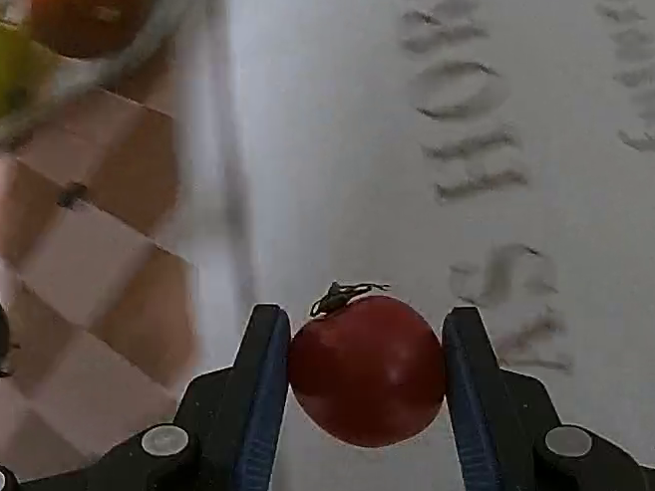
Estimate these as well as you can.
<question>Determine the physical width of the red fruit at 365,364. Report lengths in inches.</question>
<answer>1.2</answer>
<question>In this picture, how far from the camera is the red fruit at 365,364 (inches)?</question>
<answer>4.2</answer>
